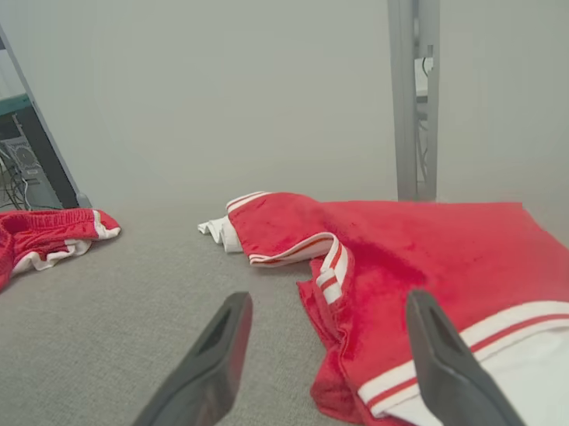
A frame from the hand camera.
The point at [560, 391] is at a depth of 5 in.
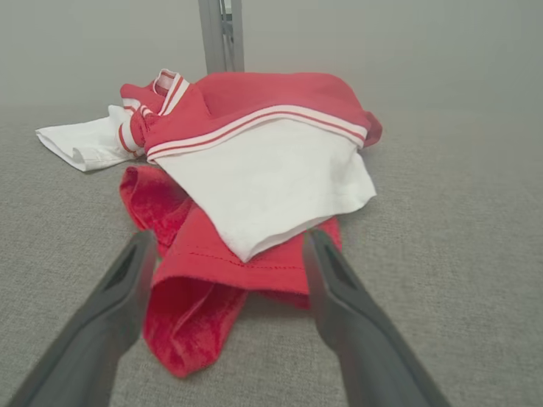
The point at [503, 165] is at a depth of 11 in.
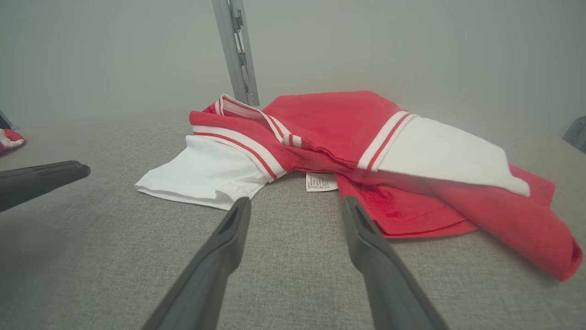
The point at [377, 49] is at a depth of 22 in.
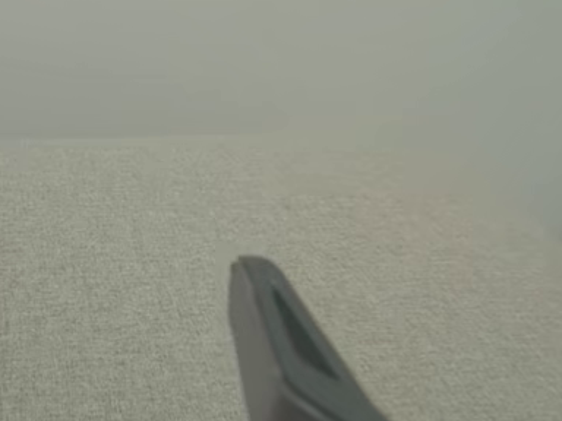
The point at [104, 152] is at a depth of 17 in.
